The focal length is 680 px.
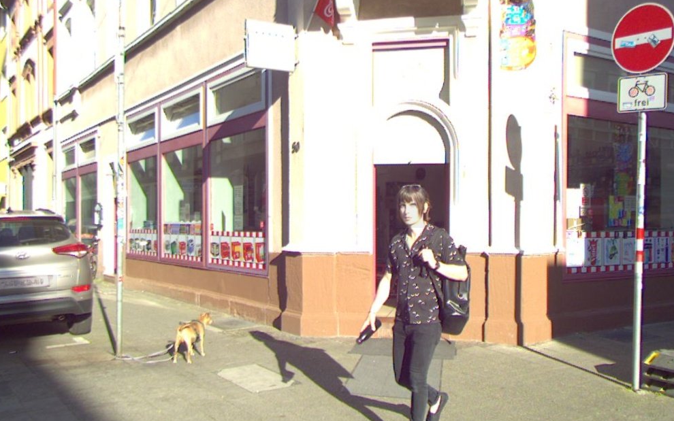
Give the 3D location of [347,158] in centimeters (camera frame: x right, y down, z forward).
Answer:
(12, -63, 840)

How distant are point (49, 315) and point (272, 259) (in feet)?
9.57

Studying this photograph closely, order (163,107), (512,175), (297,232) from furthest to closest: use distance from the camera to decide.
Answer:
(163,107)
(297,232)
(512,175)

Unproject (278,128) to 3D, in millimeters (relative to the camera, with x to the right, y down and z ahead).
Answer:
(-790, -1074, 9110)

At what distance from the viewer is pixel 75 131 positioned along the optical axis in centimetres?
1857

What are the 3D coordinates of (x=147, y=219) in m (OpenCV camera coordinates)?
(-4.25, 0.19, 14.95)

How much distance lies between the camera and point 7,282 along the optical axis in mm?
7690

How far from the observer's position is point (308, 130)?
8.42 metres

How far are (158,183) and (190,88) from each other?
2.20 metres

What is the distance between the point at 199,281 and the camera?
1133cm

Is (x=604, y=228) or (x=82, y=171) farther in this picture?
(x=82, y=171)

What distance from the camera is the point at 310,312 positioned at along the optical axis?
8.35 m

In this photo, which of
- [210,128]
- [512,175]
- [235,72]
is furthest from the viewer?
[210,128]

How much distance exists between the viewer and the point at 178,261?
12.2m

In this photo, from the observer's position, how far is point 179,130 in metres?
12.1

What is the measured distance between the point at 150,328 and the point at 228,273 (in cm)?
163

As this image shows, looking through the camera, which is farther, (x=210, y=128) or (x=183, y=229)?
(x=183, y=229)

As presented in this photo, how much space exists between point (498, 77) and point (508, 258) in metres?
2.03

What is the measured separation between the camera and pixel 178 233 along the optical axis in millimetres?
12253

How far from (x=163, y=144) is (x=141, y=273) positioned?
9.23ft

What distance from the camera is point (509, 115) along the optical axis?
794 centimetres

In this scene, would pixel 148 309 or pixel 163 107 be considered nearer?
pixel 148 309

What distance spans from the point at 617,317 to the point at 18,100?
990 inches
